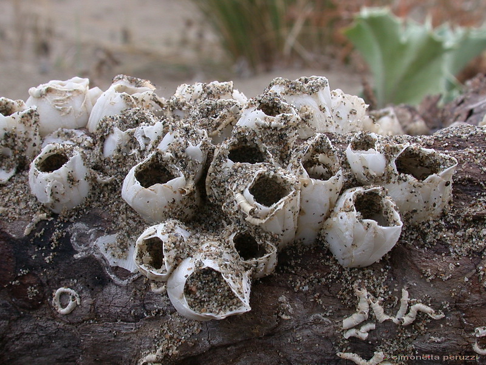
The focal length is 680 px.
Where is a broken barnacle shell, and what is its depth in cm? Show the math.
Location: (316, 184)
Edge pixels: (310, 243), (320, 133)
Size in pixels = √((320 − 310)² + (243 − 133)²) = 110 px
True size ≈ 1.9 cm
Distance from the camera = focal length × true size ÷ size in pixels = 680 × 1.9 ÷ 110 = 11.7 cm
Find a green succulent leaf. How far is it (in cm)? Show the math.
Location: (400, 56)
Edge pixels: (359, 14), (436, 93)
Size in pixels = √((436 − 359)² + (93 − 14)²) = 110 px
True size ≈ 4.0 cm
Distance from the camera = focal length × true size ÷ size in pixels = 680 × 4.0 ÷ 110 = 24.7 cm
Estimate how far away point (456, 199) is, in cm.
12.5
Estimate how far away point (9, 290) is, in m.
0.124
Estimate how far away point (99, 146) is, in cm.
12.7
